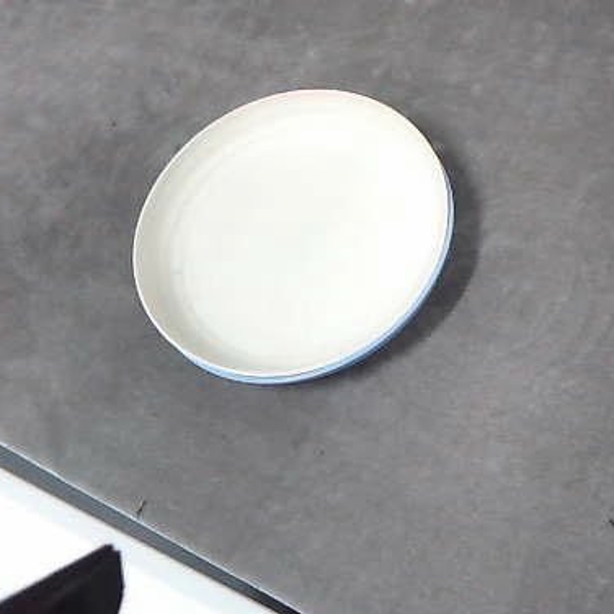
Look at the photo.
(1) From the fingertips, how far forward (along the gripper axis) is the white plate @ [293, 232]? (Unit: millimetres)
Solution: 379 millimetres
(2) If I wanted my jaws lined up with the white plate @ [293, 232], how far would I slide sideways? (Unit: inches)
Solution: 2.5 inches to the left
